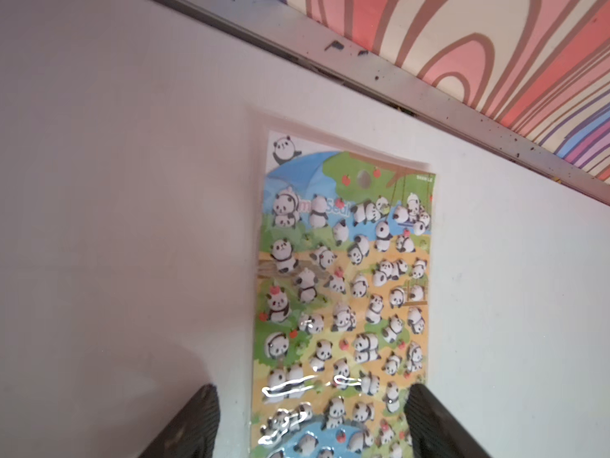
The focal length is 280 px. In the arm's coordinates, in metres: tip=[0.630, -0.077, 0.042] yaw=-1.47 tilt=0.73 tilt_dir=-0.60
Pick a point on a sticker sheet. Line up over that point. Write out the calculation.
Sticker sheet: pixel (344, 263)
Where the gripper would land: (287, 382)
Error right in the picture ≈ 0.027 m
Error up in the picture ≈ 0.044 m
Picture right, in the arm's axes = (cos(yaw), sin(yaw)) = (cos(-1.47), sin(-1.47)) = (0.101, -0.995)
Picture up, in the arm's axes = (-sin(yaw), cos(yaw)) = (0.995, 0.101)
Move = error right × picture right + error up × picture up = 0.027 × (0.101, -0.995) + 0.044 × (0.995, 0.101) = (0.047, -0.022) m
Goal = tip + move = (0.630, -0.077) + (0.047, -0.022) = (0.677, -0.099) m
Distance to move = √(0.047² + (-0.022)²) = 0.052 m
Lined up already (within 0.02 m)? 0.052 ≥ 0.02, so no
